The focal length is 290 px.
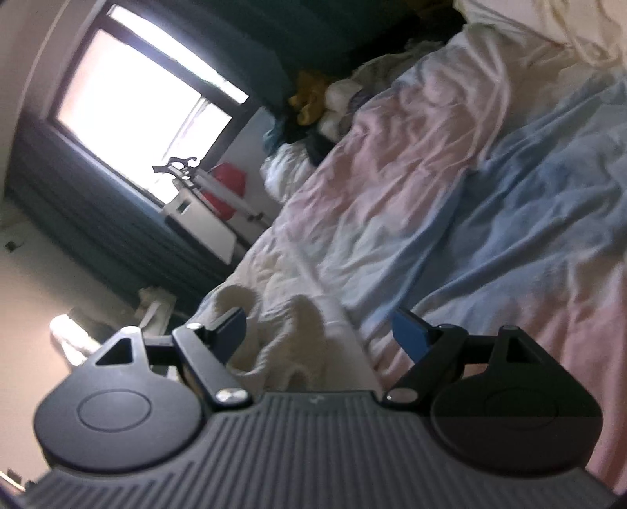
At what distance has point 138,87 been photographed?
4.779ft

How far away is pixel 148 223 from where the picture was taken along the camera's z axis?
1.701 metres

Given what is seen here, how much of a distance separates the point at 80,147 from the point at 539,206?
242.5cm

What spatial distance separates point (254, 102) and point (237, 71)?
1.078 feet

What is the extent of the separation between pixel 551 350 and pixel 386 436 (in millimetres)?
173

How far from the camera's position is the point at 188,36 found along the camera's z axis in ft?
3.724

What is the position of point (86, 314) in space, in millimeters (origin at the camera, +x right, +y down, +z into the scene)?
(-1672, 507, 1537)

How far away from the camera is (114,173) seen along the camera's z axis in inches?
64.81

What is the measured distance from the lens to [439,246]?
0.279 m

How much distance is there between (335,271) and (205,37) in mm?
1497

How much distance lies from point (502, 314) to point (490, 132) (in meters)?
0.231

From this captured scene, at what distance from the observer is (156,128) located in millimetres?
1620

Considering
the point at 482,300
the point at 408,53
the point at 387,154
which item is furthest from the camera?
the point at 408,53

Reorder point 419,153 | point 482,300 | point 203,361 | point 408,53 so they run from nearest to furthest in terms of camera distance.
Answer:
1. point 203,361
2. point 482,300
3. point 419,153
4. point 408,53

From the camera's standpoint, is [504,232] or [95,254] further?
[95,254]

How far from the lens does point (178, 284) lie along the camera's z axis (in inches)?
76.45

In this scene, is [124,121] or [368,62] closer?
[368,62]

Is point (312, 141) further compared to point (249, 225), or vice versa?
point (249, 225)

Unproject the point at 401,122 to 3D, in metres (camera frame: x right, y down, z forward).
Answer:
(0.139, -0.207, 0.447)

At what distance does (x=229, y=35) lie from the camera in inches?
46.46

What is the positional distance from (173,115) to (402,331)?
2003 mm

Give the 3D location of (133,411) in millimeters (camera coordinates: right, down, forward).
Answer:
(-41, 37, 47)

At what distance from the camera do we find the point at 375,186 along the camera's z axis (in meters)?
0.442
